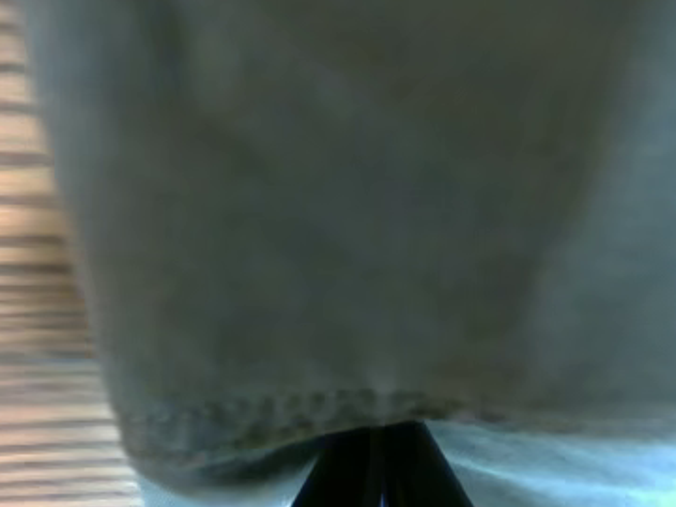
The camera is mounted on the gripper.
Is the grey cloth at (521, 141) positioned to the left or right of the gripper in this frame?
right
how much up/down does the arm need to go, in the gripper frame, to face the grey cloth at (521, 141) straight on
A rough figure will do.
up: 2 inches
